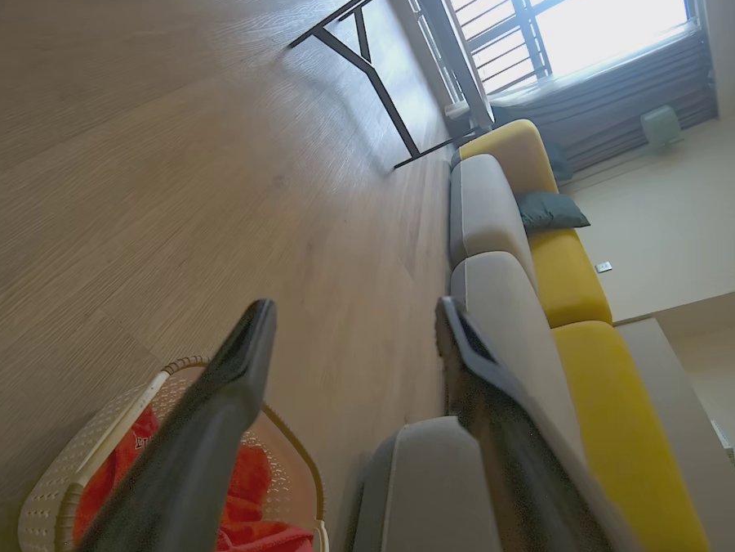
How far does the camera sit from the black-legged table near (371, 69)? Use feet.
5.0 feet.
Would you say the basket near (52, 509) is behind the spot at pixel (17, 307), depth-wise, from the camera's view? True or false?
False.
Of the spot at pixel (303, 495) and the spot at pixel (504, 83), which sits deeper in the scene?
The spot at pixel (504, 83).
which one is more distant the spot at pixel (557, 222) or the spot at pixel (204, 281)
The spot at pixel (557, 222).
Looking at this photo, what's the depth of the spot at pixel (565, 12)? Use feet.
10.0 feet.
